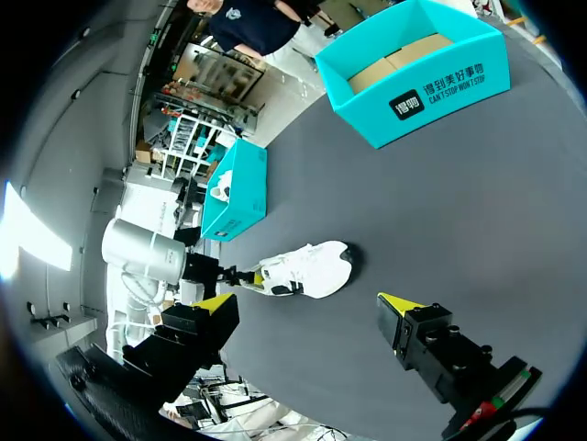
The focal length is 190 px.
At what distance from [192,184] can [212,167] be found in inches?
21.71

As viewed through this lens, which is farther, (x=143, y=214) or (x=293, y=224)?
(x=143, y=214)

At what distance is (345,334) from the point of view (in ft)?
1.134

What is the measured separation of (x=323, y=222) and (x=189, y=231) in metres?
1.351

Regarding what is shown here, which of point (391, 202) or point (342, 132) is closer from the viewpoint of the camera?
point (391, 202)

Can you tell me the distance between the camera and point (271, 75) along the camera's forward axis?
11.038 ft

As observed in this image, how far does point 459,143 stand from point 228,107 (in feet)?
11.949

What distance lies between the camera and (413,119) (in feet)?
0.914

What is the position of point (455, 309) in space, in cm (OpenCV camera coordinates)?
(22.6, 12.7, 21.0)

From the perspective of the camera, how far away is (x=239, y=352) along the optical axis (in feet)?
2.189

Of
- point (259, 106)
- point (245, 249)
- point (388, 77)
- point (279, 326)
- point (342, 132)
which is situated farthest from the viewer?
point (259, 106)

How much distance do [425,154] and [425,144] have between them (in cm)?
2.2

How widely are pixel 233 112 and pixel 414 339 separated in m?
3.720

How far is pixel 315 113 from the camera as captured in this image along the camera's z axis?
551 mm

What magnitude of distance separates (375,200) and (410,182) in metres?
0.079

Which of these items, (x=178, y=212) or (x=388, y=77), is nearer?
(x=388, y=77)

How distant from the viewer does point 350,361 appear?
1.048 feet

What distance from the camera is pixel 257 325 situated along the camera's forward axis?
1.932 feet

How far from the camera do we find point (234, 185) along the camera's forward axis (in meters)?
0.584

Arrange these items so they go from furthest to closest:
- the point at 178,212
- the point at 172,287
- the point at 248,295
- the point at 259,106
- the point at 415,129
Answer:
the point at 178,212
the point at 259,106
the point at 172,287
the point at 248,295
the point at 415,129

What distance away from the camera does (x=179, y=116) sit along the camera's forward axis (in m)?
2.318

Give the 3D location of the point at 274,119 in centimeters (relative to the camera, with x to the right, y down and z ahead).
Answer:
(-51.2, -163.8, 262.3)

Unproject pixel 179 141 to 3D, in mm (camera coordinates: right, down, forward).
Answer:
(-2509, -1660, 2876)
